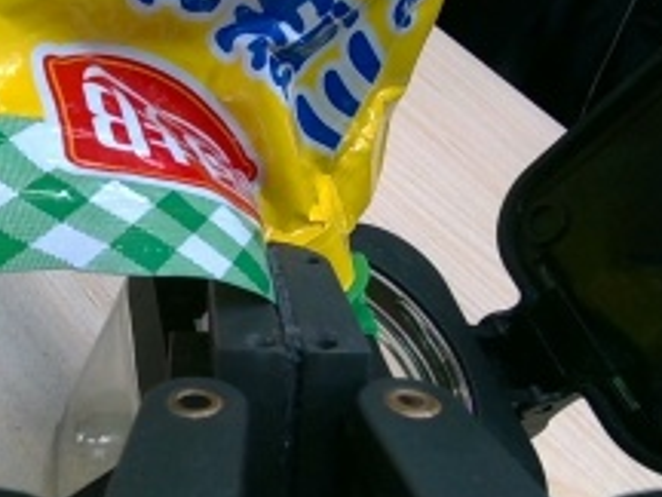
(1) From the camera, how far is point 176,179?
(A) 3.5 inches
(B) 5.6 inches
(C) 2.2 inches
Solution: (A)
(2) distance camera point 418,360
(A) 9.9 inches
(B) 5.9 inches
Solution: (B)
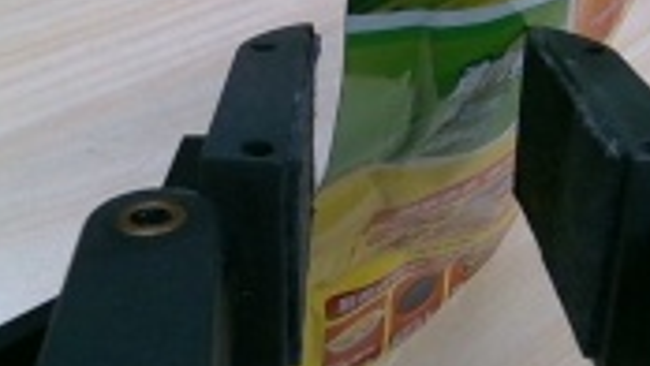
(3) From the camera, how far is point 35,117?
(A) 16.1 inches
(B) 9.3 inches
(C) 48.3 inches
(D) 27.9 inches
Solution: (B)
(4) distance camera point 80,158
(A) 17.3 inches
(B) 33.1 inches
(C) 9.1 inches
(D) 63.0 inches
Solution: (C)
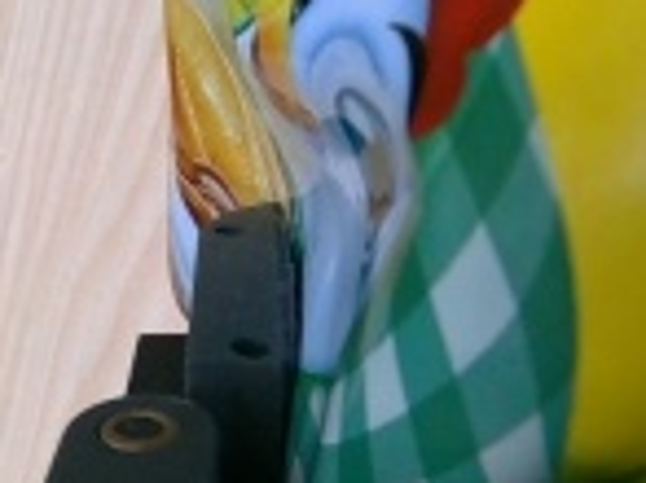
(5) From the camera, how far is point 6,217?
(A) 4.6 inches
(B) 44.2 inches
(C) 9.8 inches
(D) 20.8 inches
Solution: (C)
(6) distance camera point 98,357
(A) 8.6 inches
(B) 5.2 inches
Solution: (A)
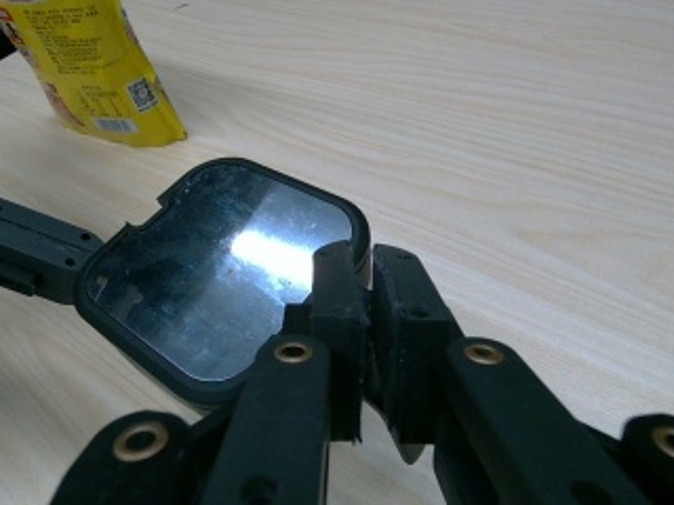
(7) From the camera, how far is point 498,93?
(A) 3.3 inches
(B) 12.1 inches
(C) 6.4 inches
Solution: (B)
(8) distance camera point 251,177
(A) 5.6 inches
(B) 2.8 inches
(C) 11.2 inches
(D) 22.2 inches
Solution: (A)
